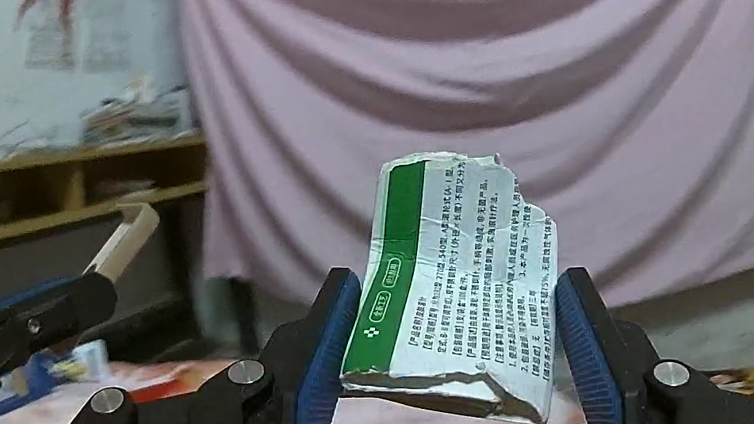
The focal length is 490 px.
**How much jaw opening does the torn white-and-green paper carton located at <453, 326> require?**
approximately 4.6cm

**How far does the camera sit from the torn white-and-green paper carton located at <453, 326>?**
approximately 10.5cm

